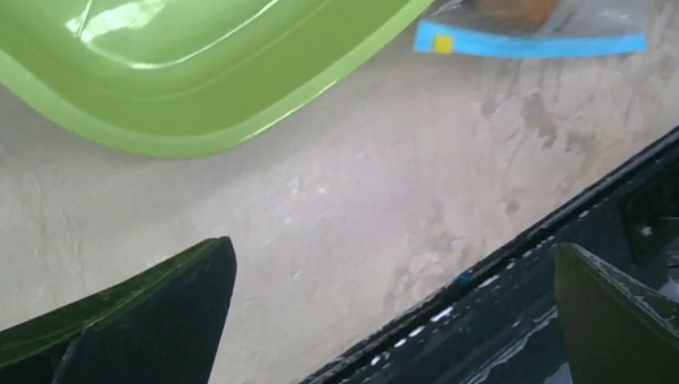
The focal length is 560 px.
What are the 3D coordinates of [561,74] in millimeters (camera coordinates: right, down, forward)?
(175, -93, 416)

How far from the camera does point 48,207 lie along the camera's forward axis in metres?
0.272

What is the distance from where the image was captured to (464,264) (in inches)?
15.60

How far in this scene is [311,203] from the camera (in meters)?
0.332

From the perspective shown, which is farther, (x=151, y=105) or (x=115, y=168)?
(x=115, y=168)

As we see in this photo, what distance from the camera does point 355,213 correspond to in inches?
13.68

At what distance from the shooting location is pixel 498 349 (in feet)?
1.366

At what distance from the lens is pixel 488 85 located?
382mm

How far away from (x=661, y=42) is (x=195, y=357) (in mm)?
506

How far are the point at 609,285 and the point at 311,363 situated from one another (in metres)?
0.270

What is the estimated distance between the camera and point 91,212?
0.920ft

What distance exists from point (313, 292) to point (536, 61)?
0.234 meters

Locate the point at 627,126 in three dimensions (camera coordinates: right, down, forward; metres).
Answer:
(0.257, -0.058, 0.465)

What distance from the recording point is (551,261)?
1.424 ft

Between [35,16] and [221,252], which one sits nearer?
[221,252]

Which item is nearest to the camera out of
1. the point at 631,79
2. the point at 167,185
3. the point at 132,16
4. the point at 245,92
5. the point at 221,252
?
the point at 221,252

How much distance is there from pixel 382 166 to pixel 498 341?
0.172 m

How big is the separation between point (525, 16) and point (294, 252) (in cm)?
19.5

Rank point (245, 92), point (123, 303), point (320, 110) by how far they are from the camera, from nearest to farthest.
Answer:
point (123, 303) < point (245, 92) < point (320, 110)

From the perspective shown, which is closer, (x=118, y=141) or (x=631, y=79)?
(x=118, y=141)

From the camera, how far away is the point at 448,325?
39.3cm

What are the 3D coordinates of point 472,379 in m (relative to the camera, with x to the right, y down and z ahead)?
(0.098, 0.137, 0.406)

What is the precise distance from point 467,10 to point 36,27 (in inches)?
8.19
